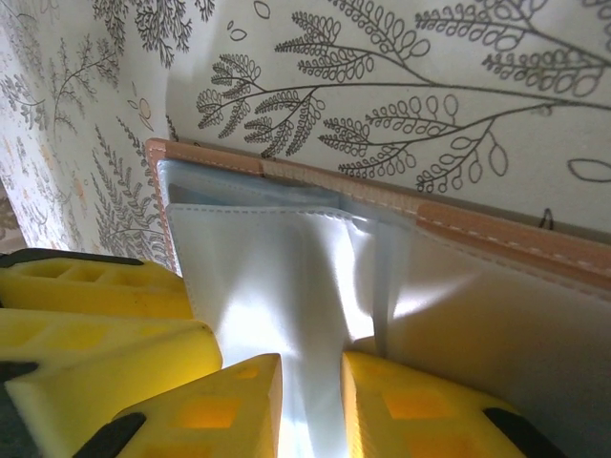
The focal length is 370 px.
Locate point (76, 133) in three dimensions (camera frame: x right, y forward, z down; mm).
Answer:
(-124, 197, -51)

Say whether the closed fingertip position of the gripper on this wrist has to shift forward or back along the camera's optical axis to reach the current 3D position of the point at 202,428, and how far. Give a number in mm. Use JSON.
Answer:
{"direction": "back", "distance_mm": 34}

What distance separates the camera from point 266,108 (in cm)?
9.0

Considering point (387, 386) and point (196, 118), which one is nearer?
point (387, 386)

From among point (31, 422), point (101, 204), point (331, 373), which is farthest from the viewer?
point (101, 204)

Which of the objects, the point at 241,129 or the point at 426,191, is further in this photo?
the point at 241,129

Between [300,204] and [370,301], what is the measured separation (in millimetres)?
26

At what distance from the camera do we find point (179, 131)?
0.400ft

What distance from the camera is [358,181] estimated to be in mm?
78

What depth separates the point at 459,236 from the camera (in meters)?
0.064

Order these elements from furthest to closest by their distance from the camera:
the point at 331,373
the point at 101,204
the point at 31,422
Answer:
the point at 101,204 > the point at 331,373 > the point at 31,422

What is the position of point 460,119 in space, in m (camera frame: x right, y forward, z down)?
(0.025, 0.060, -0.018)

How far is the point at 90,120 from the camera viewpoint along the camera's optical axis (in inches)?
6.94

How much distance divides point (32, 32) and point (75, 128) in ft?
0.176

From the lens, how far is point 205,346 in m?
0.091

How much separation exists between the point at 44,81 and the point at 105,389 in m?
0.206

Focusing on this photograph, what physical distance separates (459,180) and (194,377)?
7.3cm

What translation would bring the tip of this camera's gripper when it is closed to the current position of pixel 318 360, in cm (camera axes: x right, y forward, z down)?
(0.1, 0.5, -0.1)

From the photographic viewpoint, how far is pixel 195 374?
0.089 m

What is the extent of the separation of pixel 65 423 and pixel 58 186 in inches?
9.63

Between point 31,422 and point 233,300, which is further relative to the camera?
point 233,300

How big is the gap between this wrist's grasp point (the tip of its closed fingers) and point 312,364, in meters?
0.007

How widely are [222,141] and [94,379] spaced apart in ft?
0.220

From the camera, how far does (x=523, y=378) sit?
0.213 feet

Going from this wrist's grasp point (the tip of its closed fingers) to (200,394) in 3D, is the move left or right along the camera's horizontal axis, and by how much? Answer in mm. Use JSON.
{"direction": "left", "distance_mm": 22}

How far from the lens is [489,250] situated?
2.44 inches

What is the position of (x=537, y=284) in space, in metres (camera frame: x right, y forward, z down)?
(0.036, 0.058, 0.009)
